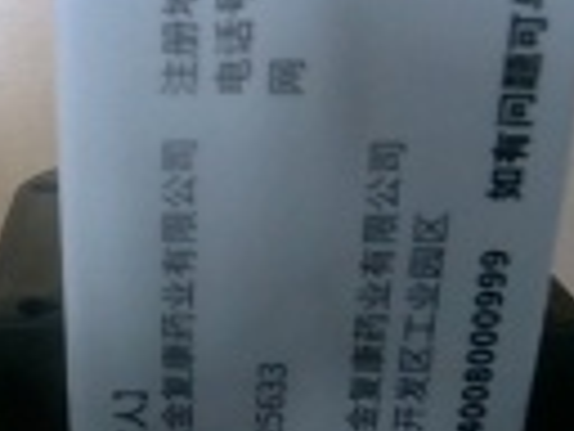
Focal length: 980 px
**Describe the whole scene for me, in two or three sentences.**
A pale, bluish-white printed surface fills most of the view, with lines of Chinese text and some digits running sideways up it. Dark shapes show at the lower left and lower right, and a plain beige area is visible at the upper left. The image is dim and somewhat blurry.

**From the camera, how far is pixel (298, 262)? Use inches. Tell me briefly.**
The camera's distance to pixel (298, 262) comes out to 2.6 in.

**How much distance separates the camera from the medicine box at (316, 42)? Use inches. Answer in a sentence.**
The medicine box at (316, 42) appears at a camera distance of 2.4 in.

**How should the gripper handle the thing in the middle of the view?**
Gently, by its edges, without creasing it.

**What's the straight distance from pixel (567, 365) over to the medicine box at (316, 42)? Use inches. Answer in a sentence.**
In the real scene, pixel (567, 365) and the medicine box at (316, 42) are separated by 1.5 in, point to point.

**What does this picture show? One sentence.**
It's a close-up of a pale printed panel with sideways Chinese text, including a pharmaceutical company's name, with dark shapes on either side.

